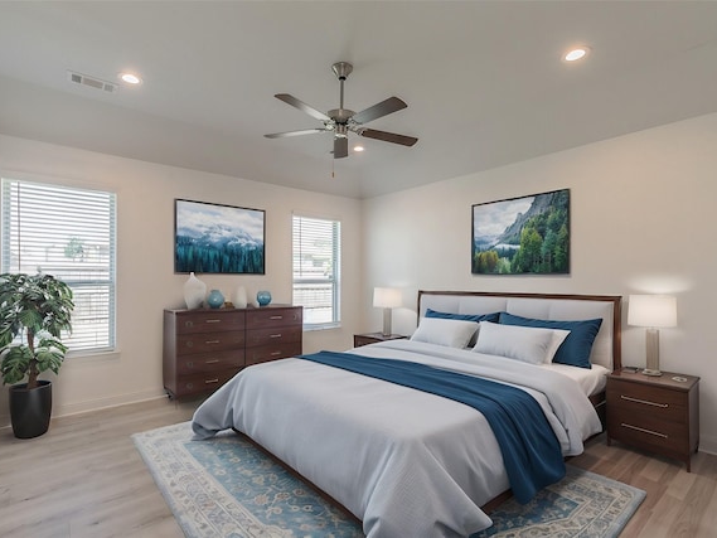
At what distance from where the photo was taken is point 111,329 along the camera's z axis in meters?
4.02

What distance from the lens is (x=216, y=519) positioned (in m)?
2.16

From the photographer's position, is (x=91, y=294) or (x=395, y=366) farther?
(x=91, y=294)

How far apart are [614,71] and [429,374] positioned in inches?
105

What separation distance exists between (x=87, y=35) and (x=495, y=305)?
170 inches

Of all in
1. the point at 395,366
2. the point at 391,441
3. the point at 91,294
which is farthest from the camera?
the point at 91,294

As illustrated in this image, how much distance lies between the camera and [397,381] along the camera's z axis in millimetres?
2774

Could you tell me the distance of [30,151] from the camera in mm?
3539

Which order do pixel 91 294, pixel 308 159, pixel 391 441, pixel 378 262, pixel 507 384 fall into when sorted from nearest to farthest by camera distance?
pixel 391 441 < pixel 507 384 < pixel 91 294 < pixel 308 159 < pixel 378 262

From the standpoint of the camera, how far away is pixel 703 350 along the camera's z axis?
3.21 metres

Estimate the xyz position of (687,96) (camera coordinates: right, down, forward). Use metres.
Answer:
(2.53, -1.33, 3.12)

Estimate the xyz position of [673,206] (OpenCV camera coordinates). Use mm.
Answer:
(2628, -526, 3371)

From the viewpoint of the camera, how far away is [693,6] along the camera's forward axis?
2338mm

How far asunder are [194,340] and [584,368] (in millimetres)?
3729

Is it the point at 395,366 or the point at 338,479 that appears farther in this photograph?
the point at 395,366

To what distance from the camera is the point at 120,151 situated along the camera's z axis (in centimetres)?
399

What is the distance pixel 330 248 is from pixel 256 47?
11.8ft

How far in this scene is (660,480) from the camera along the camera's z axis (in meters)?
2.71

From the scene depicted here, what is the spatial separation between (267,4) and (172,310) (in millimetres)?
3166

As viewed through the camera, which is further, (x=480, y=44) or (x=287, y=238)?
(x=287, y=238)

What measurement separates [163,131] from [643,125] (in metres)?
4.48

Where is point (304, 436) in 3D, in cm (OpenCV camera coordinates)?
(-33, 102, 237)

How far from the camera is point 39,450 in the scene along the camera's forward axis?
2969mm
